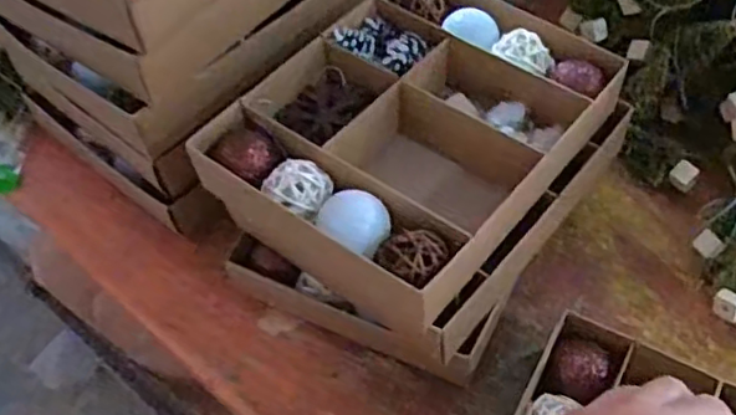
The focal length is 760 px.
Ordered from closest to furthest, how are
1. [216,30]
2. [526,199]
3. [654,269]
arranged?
[526,199] < [216,30] < [654,269]

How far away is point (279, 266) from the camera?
0.482 meters

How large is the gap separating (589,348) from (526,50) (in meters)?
0.183

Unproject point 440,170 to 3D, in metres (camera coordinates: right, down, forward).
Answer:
(0.044, -0.022, 0.455)

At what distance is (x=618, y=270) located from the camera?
503mm

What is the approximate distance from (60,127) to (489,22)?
1.057 ft

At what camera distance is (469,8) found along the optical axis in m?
0.489

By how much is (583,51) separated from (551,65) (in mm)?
21

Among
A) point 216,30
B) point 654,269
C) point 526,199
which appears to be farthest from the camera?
point 654,269

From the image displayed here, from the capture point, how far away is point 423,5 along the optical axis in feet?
1.613

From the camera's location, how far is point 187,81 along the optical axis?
0.459m

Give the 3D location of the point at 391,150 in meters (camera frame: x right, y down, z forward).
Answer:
(0.014, -0.034, 0.451)

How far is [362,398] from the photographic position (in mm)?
465

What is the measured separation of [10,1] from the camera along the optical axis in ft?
1.651

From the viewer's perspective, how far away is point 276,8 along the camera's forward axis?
0.487 metres

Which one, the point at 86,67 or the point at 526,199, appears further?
the point at 86,67

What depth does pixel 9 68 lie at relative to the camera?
1.949ft

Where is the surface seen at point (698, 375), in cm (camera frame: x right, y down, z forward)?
(18.4, 9.4, 41.3)

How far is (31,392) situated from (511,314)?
39.13 inches

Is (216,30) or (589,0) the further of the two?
(589,0)

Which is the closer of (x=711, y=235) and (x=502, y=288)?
(x=502, y=288)

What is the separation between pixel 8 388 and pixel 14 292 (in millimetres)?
192

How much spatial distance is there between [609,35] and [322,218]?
11.54 inches
